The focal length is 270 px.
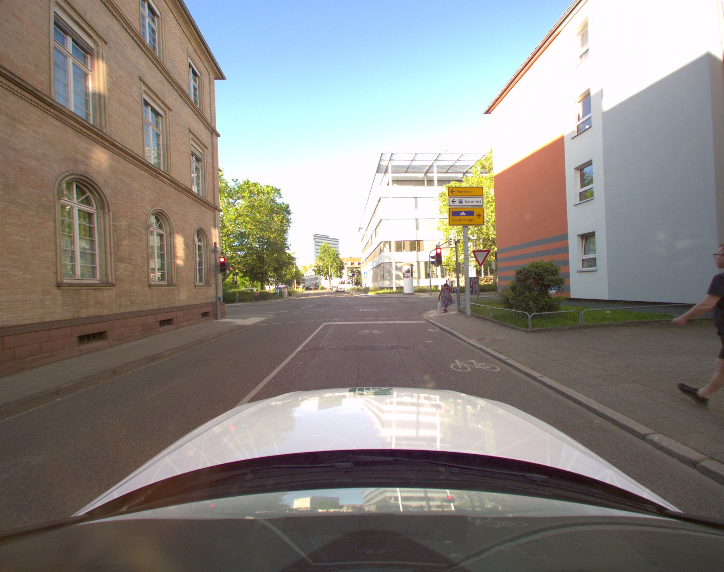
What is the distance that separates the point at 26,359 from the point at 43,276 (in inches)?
69.4

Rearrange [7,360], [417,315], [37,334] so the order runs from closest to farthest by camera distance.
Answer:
[7,360] < [37,334] < [417,315]

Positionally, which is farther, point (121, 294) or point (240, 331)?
point (240, 331)

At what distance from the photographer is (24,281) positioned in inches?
223

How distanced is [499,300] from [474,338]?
484 cm

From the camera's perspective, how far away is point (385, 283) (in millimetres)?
47060

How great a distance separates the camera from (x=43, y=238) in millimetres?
6061

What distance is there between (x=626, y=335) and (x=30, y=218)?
538 inches

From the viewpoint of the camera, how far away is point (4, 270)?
17.4 ft

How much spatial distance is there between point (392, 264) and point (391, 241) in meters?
4.00

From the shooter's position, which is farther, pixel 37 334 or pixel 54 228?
pixel 54 228

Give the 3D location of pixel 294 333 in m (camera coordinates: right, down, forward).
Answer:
(-2.48, 1.65, 9.27)

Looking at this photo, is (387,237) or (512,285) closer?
(512,285)

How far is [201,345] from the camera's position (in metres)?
8.25

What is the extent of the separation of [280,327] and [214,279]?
19.1 ft

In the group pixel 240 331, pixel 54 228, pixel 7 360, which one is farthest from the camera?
pixel 240 331

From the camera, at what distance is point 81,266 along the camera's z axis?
7.21 metres

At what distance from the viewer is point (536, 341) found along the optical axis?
21.2ft

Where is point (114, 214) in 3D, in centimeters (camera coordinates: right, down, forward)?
(-752, -206, 807)

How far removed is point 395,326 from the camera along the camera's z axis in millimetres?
10075

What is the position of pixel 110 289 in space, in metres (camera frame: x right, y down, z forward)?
(-7.39, 0.15, 7.80)

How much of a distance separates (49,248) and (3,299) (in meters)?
1.40

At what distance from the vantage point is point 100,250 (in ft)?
25.3
